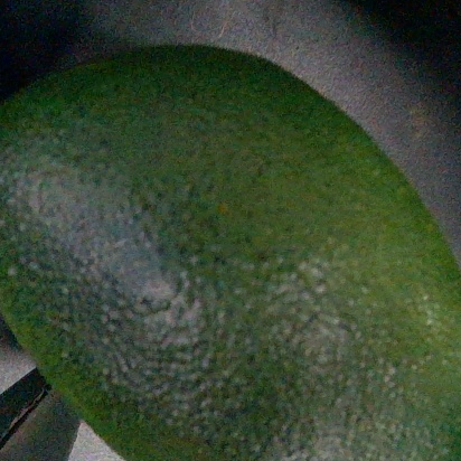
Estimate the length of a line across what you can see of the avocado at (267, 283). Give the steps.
Actual span ≈ 5.6 cm
Edges: (82, 417), (407, 183)
Span in pixels = √((407 − 82)² + (417 − 183)²) = 400 px
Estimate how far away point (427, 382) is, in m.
0.061
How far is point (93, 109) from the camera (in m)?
0.055
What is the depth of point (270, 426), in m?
0.057
